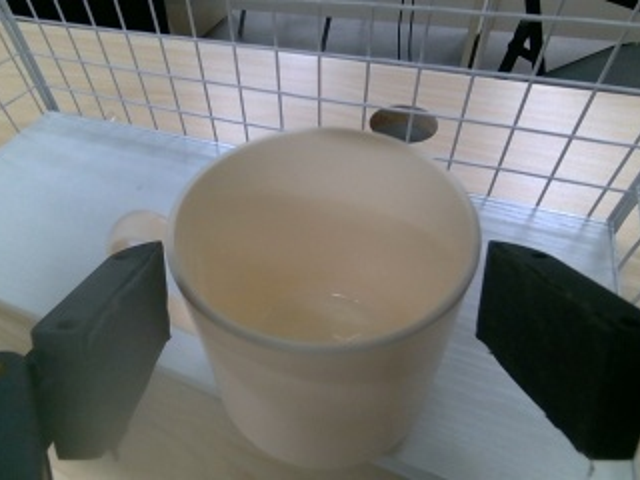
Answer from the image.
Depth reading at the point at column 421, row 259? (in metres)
Looks like 0.147 m.
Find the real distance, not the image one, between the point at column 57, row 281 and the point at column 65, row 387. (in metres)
I get 0.185 m.
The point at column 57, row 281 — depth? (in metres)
Maybe 0.218 m.
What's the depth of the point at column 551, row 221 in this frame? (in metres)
I'd say 0.241 m.
